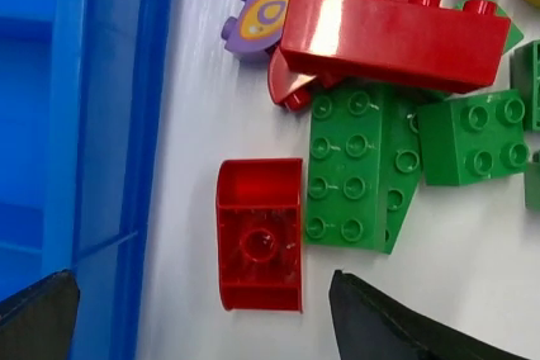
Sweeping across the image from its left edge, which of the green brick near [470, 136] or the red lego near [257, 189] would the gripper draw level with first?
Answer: The red lego.
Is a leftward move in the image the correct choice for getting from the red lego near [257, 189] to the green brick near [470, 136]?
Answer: No.
